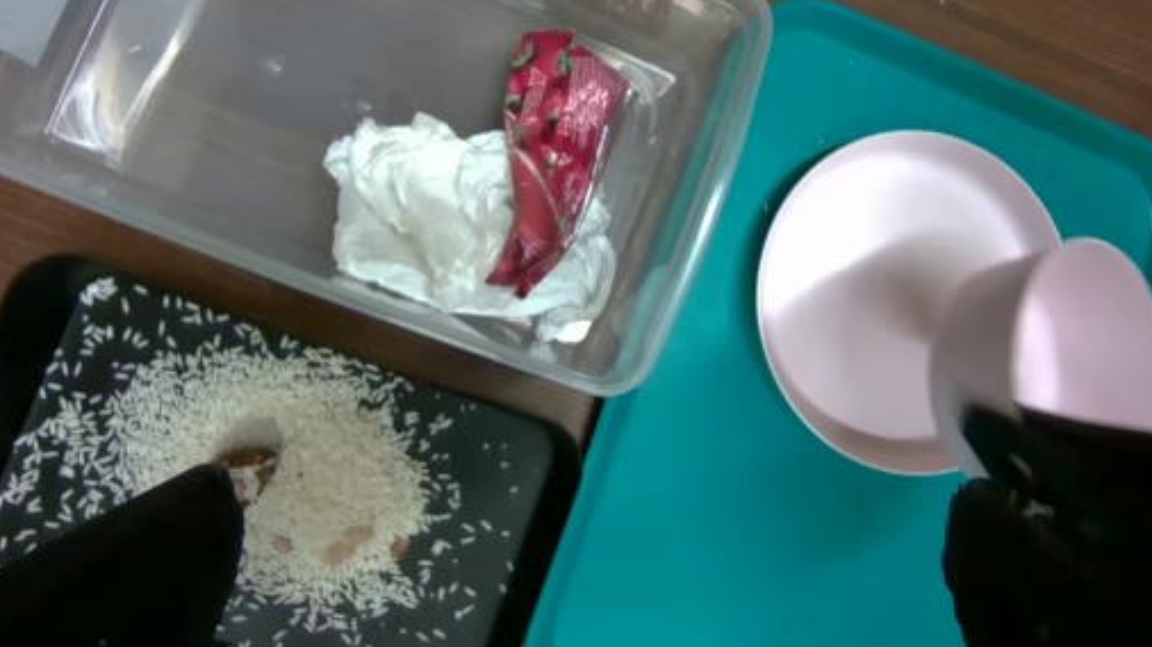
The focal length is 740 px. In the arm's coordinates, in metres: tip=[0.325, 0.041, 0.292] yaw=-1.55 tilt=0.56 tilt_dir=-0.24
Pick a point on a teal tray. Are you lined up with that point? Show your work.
Teal tray: at (747, 547)
Spot straight below the gripper: (508, 367)
Offset right in the image ≈ 0.133 m
Offset up in the image ≈ -0.102 m
Image right, in the arm's axes = (cos(yaw), sin(yaw)) = (cos(-1.55), sin(-1.55)) = (0.021, -1.000)
Image up, in the arm's axes = (-sin(yaw), cos(yaw)) = (1.000, 0.021)
Move = offset right × image right + offset up × image up = 0.133 × (0.021, -1.000) + (-0.102) × (1.000, 0.021) = (-0.099, -0.135) m
Target = tip + move = (0.325, 0.041) + (-0.099, -0.135) = (0.226, -0.094) m
Length of the move = √((-0.099)² + (-0.135)²) = 0.167 m
Lined up (within 0.02 m)? 0.167 ≥ 0.02, so no
